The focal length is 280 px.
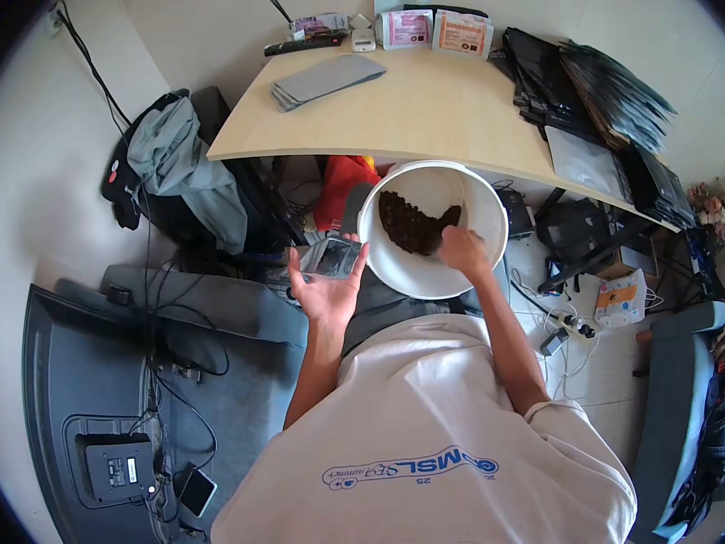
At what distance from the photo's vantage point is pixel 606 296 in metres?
0.92

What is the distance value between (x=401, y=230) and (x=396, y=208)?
0.180 ft

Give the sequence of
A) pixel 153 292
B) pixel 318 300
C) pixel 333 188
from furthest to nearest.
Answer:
pixel 333 188, pixel 153 292, pixel 318 300

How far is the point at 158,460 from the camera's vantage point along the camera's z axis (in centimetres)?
46.3

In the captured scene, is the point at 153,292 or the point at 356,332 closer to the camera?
the point at 356,332

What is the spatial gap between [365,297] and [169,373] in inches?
21.49

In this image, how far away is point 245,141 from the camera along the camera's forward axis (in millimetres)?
408

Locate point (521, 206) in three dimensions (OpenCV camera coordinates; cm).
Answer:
(69.5, -29.6, 106.1)

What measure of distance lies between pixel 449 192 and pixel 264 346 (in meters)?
0.56

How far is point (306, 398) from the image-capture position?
38.0 centimetres

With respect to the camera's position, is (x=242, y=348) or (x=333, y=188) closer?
(x=242, y=348)

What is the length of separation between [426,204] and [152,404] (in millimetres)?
847

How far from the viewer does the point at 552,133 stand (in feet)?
1.20

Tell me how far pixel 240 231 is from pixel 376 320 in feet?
1.64

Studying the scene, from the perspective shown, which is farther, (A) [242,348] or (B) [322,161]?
(B) [322,161]

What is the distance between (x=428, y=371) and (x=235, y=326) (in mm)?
386

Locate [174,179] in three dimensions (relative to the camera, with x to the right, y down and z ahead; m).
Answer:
(-0.428, -0.212, 0.500)

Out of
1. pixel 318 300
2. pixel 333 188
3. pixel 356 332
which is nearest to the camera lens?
pixel 318 300

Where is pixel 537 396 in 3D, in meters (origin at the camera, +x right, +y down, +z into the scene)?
(0.242, 0.173, 0.303)

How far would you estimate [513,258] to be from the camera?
1063 millimetres

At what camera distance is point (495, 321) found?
1.213ft

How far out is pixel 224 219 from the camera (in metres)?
0.67

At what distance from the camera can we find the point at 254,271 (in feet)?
3.00
